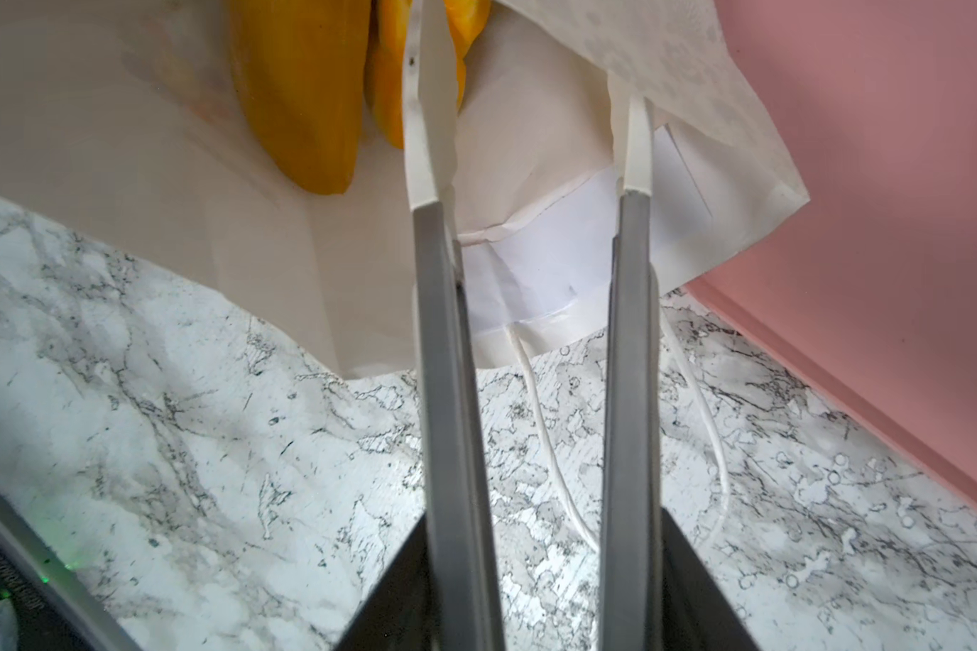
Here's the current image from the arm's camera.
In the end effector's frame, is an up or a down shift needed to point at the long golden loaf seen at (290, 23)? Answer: up
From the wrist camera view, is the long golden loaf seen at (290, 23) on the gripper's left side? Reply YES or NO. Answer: YES.
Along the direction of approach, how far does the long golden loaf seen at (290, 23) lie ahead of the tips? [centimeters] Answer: 12.1
